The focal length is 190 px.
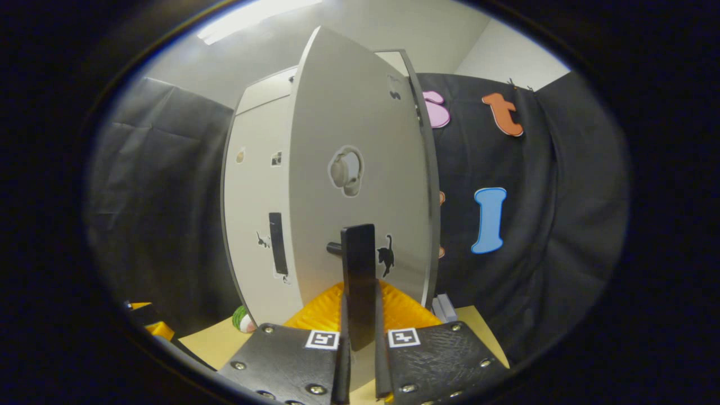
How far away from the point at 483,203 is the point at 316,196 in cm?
70.3

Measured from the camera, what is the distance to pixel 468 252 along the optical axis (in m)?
0.654

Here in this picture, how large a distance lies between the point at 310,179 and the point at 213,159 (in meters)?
0.892

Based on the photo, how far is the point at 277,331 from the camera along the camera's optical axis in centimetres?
6.2

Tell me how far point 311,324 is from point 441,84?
3.339 ft

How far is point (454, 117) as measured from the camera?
2.021ft

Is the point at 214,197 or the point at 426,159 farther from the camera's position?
the point at 214,197

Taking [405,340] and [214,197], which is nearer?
[405,340]

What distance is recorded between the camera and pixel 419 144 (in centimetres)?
29.9

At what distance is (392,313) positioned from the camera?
92 mm

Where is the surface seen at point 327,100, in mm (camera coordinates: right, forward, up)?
(-35, 157, 127)

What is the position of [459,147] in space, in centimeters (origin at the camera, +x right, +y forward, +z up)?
(39.9, 62.1, 27.3)

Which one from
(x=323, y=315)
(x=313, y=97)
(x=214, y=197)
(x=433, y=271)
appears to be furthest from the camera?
(x=214, y=197)

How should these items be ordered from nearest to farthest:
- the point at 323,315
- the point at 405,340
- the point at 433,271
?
the point at 405,340
the point at 323,315
the point at 433,271

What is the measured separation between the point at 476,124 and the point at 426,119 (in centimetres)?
51.5

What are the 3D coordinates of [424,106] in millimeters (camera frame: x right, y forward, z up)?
(129, 296, 231)

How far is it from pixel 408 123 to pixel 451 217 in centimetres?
51.8

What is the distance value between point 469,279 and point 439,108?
35.15 inches

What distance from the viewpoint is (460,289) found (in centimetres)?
68.7

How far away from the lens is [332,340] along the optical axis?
61mm

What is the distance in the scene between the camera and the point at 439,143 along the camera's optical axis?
645 millimetres

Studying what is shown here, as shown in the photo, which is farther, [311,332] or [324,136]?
[324,136]

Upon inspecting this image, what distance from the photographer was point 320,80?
0.150 metres
